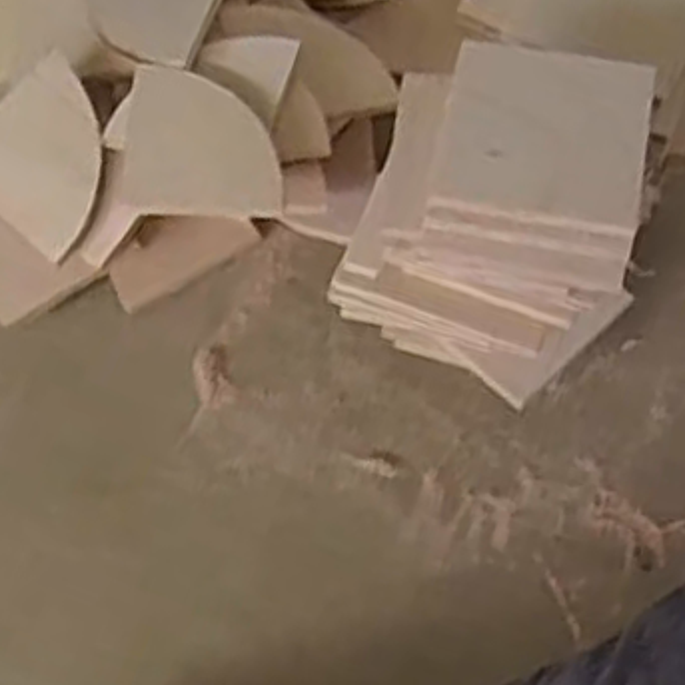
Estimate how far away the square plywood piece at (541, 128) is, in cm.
57.0
